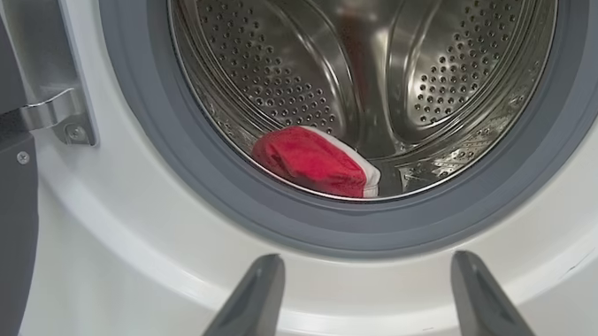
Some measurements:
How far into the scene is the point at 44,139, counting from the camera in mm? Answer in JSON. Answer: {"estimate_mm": 320}
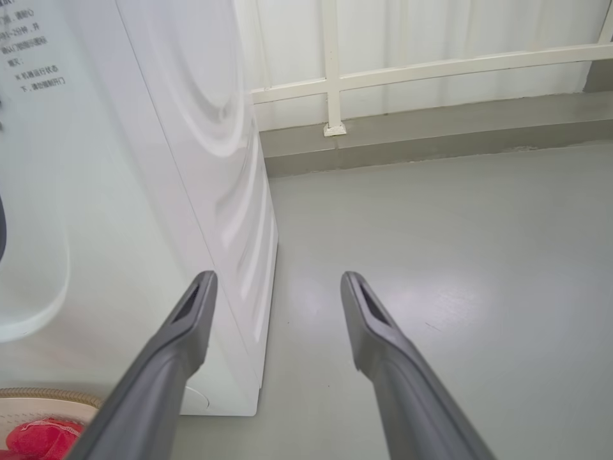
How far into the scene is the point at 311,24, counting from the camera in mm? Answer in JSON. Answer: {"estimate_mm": 901}
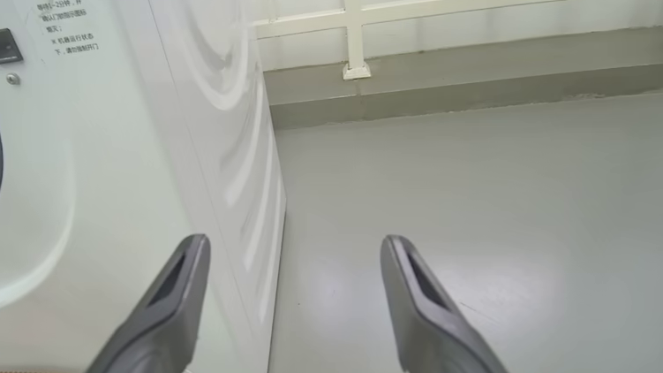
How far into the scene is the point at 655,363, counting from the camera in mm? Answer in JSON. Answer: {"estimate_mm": 554}
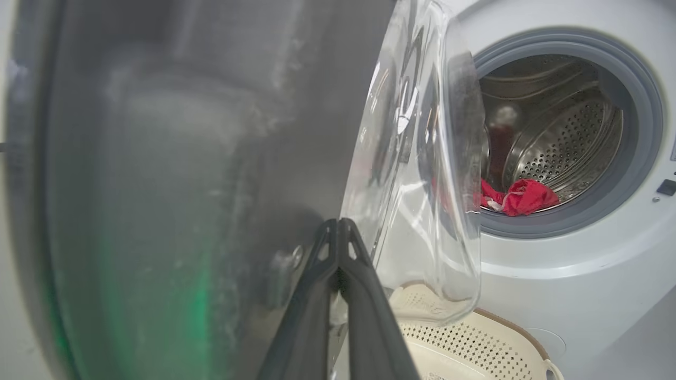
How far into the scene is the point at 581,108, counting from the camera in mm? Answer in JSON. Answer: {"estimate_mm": 577}
